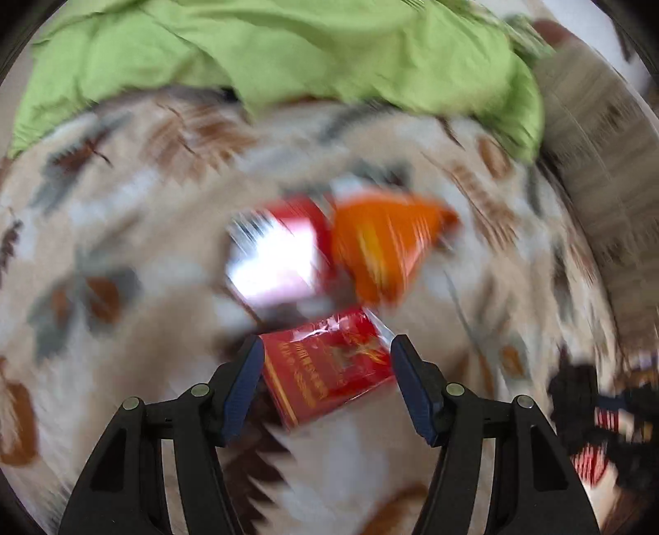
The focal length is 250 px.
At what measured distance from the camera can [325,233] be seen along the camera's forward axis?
6.23 inches

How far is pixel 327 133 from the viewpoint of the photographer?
0.253m

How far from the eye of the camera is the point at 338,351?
13.8 cm

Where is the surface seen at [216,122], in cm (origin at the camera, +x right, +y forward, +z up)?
(-12.2, 22.0, 16.5)

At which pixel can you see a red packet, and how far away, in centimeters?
(325, 366), 13.1 centimeters

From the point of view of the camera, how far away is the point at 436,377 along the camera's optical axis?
0.082 meters

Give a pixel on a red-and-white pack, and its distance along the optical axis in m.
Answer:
(276,251), 0.147 m

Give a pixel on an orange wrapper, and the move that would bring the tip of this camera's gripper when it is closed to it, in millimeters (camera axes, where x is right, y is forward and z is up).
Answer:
[383, 247], offset (28, -5, 48)

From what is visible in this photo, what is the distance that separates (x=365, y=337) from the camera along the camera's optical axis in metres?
0.147

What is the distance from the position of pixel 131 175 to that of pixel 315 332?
0.736 feet

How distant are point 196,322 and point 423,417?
0.138 meters

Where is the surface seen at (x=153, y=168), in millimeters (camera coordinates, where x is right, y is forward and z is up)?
(-167, 183, 100)

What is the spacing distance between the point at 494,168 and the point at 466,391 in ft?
1.382

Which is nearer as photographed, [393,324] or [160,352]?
[160,352]

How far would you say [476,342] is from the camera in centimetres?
19.5

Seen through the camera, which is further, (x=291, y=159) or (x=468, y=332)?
(x=291, y=159)

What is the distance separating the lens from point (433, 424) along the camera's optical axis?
0.211ft

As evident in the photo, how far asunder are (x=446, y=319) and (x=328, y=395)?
0.126m

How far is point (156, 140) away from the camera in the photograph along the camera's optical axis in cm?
19.3

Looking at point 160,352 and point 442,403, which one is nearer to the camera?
point 442,403
